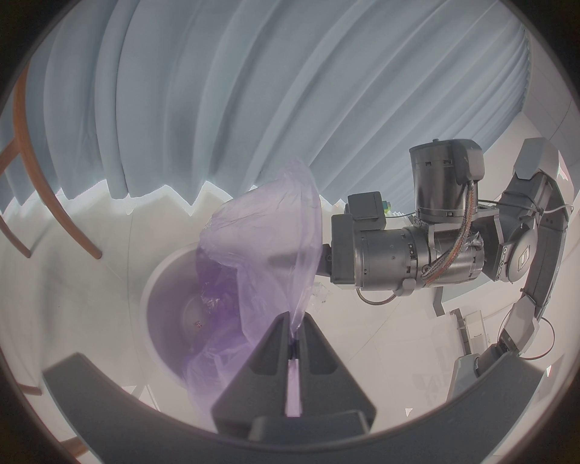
viewer distance to the surface at (x=409, y=350):
63.3 centimetres
viewer distance to the surface at (x=188, y=123):
27.9 centimetres
viewer distance to the surface at (x=164, y=273):
17.8 centimetres
viewer distance to the surface at (x=243, y=163):
46.5 centimetres
